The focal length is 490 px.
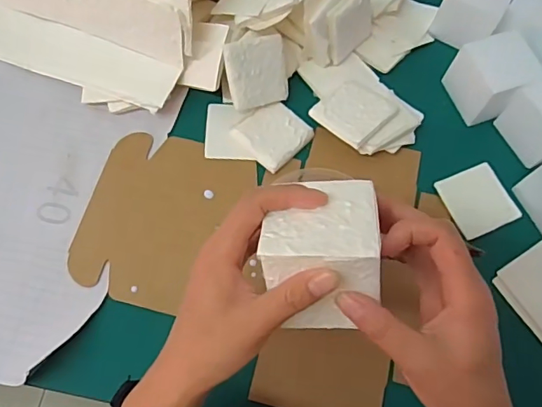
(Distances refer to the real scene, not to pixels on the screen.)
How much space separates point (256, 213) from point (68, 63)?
36.2cm

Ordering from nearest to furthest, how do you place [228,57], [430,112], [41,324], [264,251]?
[264,251]
[41,324]
[228,57]
[430,112]

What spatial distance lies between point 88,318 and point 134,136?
0.635ft

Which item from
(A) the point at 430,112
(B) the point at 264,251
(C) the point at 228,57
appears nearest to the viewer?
(B) the point at 264,251

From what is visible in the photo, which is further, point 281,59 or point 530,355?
point 281,59

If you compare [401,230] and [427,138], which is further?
[427,138]

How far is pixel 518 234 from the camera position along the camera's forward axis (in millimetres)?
499

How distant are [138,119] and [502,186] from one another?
0.39 meters

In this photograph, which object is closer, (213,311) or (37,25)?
(213,311)

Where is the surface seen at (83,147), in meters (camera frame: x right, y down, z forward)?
(-0.197, -0.059, 0.513)

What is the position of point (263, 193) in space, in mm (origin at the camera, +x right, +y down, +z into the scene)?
(-4, -6, 298)

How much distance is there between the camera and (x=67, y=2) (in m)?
0.54

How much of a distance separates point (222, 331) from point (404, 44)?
426 millimetres

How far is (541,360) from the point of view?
1.505ft

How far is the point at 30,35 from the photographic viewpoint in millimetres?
554

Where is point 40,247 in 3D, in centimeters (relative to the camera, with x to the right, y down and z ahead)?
(-22.4, 4.3, 47.6)

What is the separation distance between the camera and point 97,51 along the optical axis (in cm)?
54.1

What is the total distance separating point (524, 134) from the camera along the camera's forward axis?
0.51 meters

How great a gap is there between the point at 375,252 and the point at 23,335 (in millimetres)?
341

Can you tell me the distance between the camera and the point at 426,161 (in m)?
0.53

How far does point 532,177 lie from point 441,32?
0.665ft

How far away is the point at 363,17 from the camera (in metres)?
0.54

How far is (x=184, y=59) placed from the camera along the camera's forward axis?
1.683 ft
